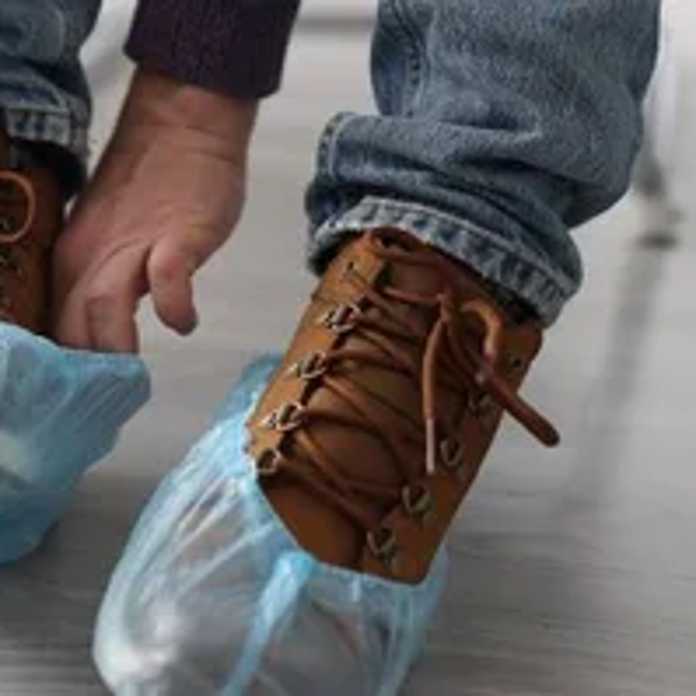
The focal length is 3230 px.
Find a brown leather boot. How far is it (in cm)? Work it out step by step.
Pixel: (389, 407)
Edge pixels: (334, 564), (442, 257)
Apparent span = sqrt((442 - 334)^2 + (564 - 257)^2) = 325 px
True span: about 14.5 cm
Depth = focal length * true span / apparent span = 3230 * 14.5 / 325 = 144.1 cm
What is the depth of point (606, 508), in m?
1.630
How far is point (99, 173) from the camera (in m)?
1.592
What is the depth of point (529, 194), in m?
1.458
